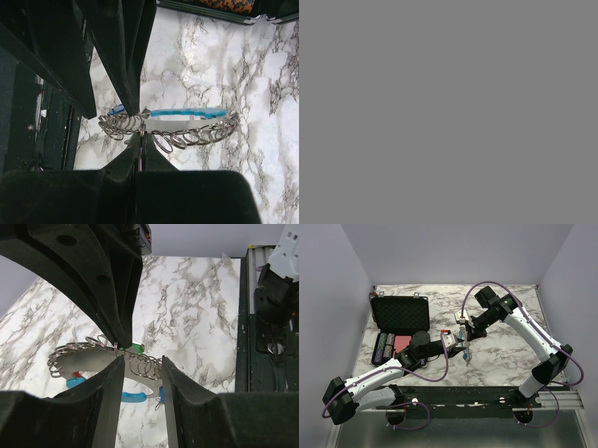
1. I need the actual distance from the surface at 221,53 to the surface at 258,199, not the on-screen one. (in millimeters)
314
2. I need the actual distance from the surface at 269,73 to the surface at 97,64, not the on-screen one. (in millimeters)
344
3. I need the actual distance from the surface at 164,28 to the surface at 33,120, not the on-screen one. (in millimeters)
332
4. What's the depth of the surface at 202,96 in this frame (millimeters)?
369
